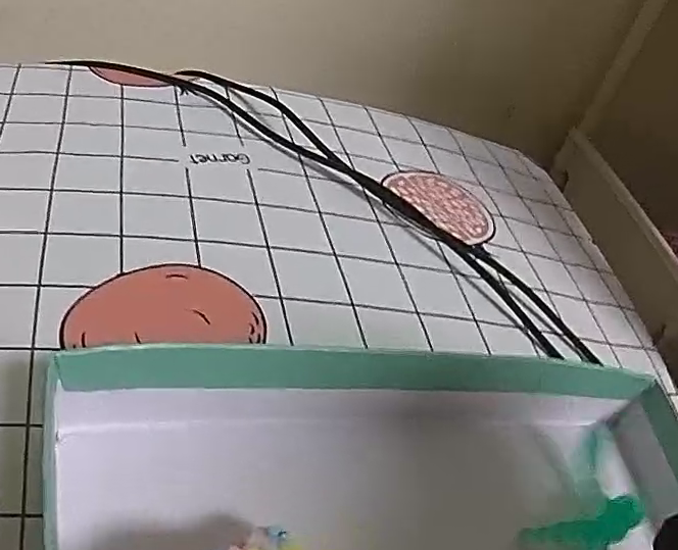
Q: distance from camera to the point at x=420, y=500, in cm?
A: 18.3 cm
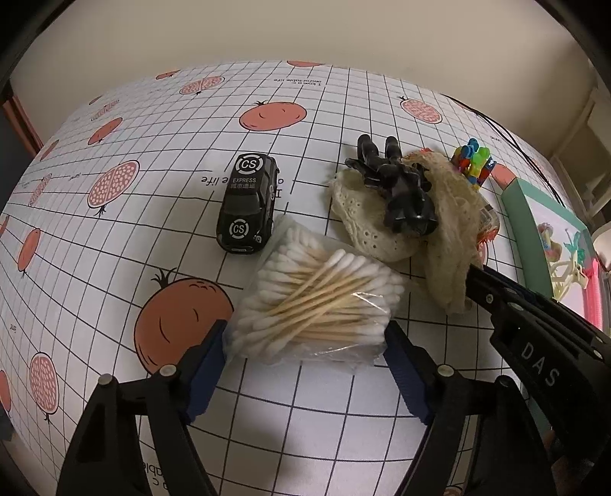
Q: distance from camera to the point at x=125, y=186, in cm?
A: 16.6 cm
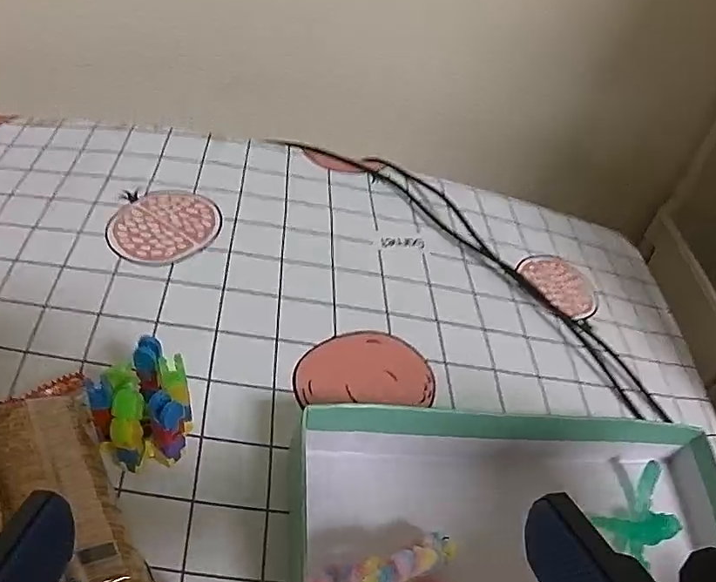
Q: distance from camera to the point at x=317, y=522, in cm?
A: 18.9 cm
